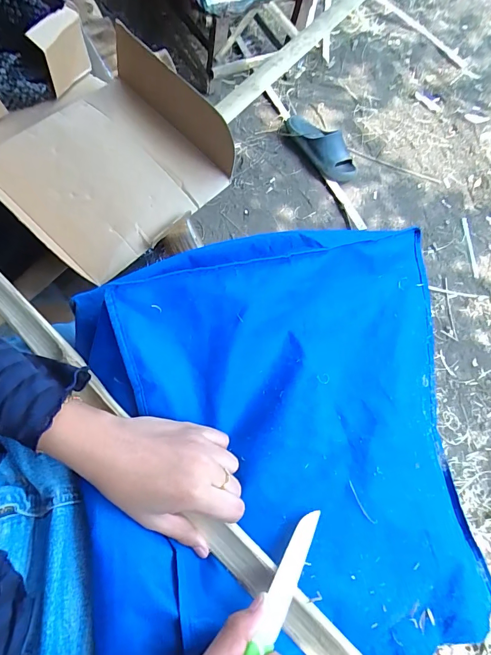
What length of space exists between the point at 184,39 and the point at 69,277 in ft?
4.168

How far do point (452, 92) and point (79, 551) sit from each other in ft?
5.833

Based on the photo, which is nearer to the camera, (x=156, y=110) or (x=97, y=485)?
(x=97, y=485)

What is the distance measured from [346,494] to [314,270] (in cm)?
20.5

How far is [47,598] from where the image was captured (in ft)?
0.874

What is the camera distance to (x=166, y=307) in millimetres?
326

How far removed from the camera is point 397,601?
326 millimetres

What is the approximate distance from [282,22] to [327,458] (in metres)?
1.527

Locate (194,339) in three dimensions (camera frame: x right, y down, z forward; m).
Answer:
(-0.047, 0.011, 0.338)

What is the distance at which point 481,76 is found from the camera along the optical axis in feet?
4.634

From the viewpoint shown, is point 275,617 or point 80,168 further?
point 80,168

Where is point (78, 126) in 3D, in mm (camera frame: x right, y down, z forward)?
(-244, -294, 538)

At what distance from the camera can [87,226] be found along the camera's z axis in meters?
0.489

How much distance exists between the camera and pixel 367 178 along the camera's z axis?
4.142 feet

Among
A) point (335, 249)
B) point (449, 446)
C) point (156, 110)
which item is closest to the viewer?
point (335, 249)

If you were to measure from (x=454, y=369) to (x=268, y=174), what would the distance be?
2.760ft

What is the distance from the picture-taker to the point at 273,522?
1.024 feet

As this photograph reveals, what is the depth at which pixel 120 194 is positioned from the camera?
0.509 m

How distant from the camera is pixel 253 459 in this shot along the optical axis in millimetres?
335

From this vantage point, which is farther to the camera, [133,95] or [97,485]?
[133,95]

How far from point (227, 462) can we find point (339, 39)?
1.752 m

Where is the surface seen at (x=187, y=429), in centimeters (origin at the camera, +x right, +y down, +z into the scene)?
(-4.9, 8.6, 31.1)

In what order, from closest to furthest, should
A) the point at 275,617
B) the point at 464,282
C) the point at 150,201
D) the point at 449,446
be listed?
the point at 275,617
the point at 150,201
the point at 449,446
the point at 464,282
